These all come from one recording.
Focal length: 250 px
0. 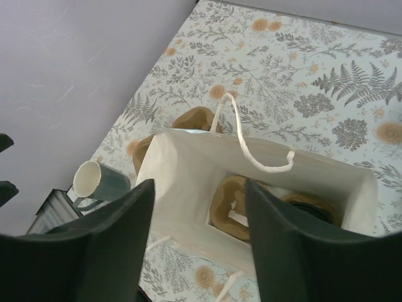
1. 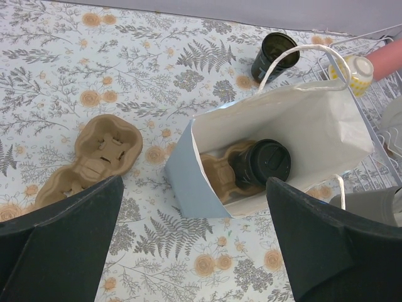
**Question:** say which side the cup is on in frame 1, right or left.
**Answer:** right

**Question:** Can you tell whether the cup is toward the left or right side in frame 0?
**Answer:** left

